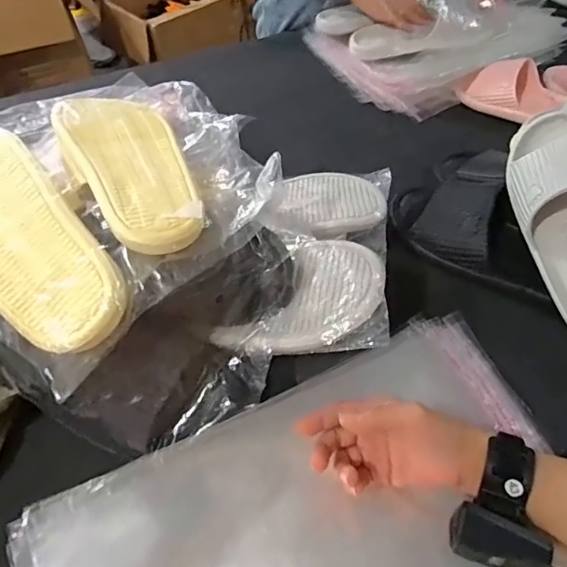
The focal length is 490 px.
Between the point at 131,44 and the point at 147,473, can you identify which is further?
the point at 131,44

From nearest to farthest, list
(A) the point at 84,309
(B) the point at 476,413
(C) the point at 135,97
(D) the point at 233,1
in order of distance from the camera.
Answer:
(A) the point at 84,309 → (B) the point at 476,413 → (C) the point at 135,97 → (D) the point at 233,1

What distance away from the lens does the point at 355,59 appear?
2.784ft

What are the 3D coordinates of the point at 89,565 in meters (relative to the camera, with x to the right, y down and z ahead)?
(-0.134, 0.197, 0.396)

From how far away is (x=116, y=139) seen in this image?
19.65 inches

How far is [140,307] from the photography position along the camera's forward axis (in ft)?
1.33

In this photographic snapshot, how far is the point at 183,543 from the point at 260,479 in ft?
0.23

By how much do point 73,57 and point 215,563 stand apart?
81.55 inches

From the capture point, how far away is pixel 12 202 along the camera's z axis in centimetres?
44.9

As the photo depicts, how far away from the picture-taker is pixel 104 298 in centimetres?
39.6

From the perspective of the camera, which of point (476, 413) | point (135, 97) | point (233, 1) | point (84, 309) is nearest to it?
point (84, 309)

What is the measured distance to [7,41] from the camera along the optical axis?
5.876 ft

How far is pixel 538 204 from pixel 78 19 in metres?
2.61

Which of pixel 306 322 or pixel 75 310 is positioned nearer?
pixel 75 310

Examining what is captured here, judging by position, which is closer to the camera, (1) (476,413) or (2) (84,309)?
(2) (84,309)

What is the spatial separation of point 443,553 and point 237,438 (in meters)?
0.18

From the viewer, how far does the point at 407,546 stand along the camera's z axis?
398 millimetres

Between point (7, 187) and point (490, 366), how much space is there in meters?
0.47

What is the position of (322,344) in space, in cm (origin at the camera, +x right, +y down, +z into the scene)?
(3.6, 5.2, 44.2)

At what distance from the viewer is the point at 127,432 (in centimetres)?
45.3

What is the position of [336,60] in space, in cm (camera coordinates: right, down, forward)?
(9.9, -41.3, 87.0)

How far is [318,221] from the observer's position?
0.53 m

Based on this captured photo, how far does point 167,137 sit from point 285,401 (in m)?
0.29
